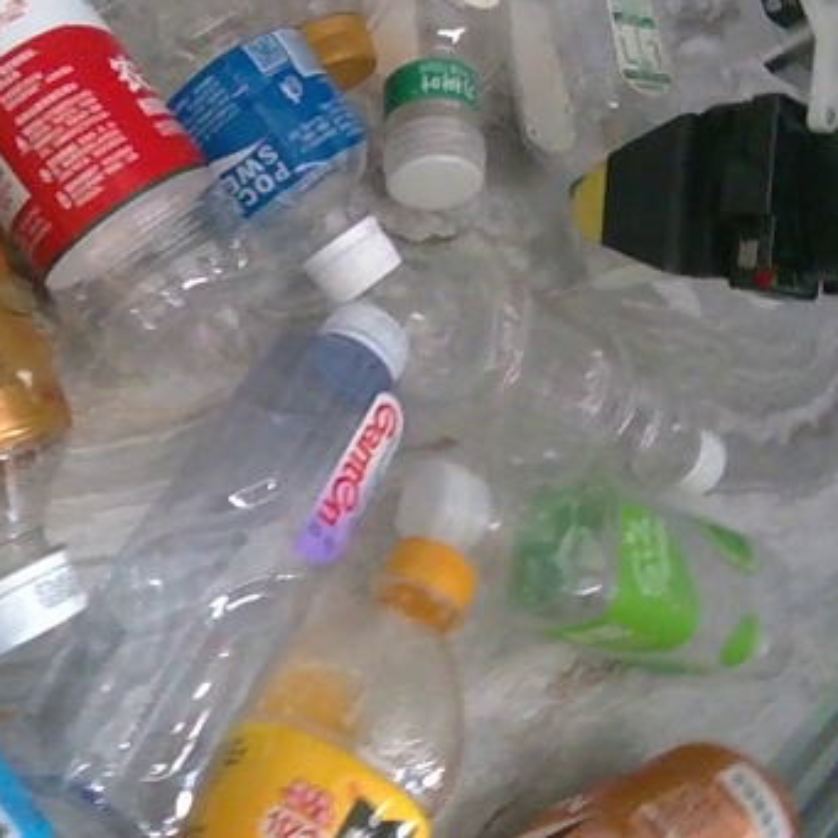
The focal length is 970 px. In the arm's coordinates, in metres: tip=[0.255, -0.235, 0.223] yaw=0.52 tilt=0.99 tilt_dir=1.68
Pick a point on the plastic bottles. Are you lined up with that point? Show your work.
Plastic bottles: pixel (274, 539)
Where the gripper would land if it went straight down: (16, 793)
Error right in the image ≈ 0.063 m
Error up in the image ≈ 0.069 m
Image right, in the arm's axes = (cos(yaw), sin(yaw)) = (cos(0.52), sin(0.52)) = (0.868, 0.497)
Image up, in the arm's axes = (-sin(yaw), cos(yaw)) = (-0.497, 0.868)
Move = error right · image right + error up · image up = 0.063 · (0.868, 0.497) + 0.069 · (-0.497, 0.868) = (0.020, 0.091) m
Goal = tip + move = (0.255, -0.235) + (0.020, 0.091) = (0.275, -0.144) m
Length of the move = √(0.020² + 0.091²) = 0.093 m
Lined up (within 0.02 m)? 0.093 ≥ 0.02, so no
